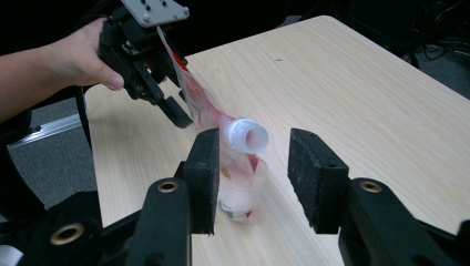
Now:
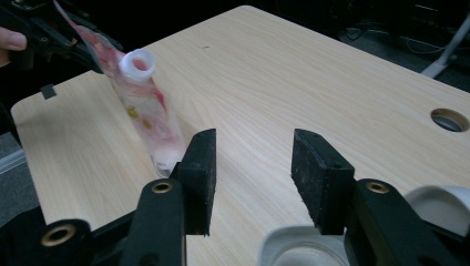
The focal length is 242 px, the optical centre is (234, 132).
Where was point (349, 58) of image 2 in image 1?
[446, 104]
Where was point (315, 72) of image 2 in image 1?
[400, 115]
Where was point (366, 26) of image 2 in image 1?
[452, 45]
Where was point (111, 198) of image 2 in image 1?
hidden
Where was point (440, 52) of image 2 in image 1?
out of view
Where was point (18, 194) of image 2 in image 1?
[72, 154]
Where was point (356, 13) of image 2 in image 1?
[443, 29]
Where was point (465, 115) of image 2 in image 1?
out of view
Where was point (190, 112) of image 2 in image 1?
hidden
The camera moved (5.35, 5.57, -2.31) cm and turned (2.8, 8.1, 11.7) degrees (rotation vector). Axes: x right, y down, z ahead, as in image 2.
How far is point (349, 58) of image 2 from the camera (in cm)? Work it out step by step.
In image 1: (446, 104)
Lens distortion: small
Corrected for the turn = (446, 104) rotated by (-2.8, -8.1, -11.7) degrees = (383, 83)
Parallax in x = 383 - 349 = 34 px
Pixels from centre = 383 - 234 = 149 px
Depth = (focal length * move right - pixels from centre * move ahead) / parallax = (242 * 5.35 - 149 * (-2.31)) / 34 = (1294.7 - (-344.19)) / 34 = 1638.89 / 34 = 48.2 cm
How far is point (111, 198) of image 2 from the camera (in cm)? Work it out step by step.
In image 1: hidden, so can't triangulate
Depth by eye ≈ 30.9 cm
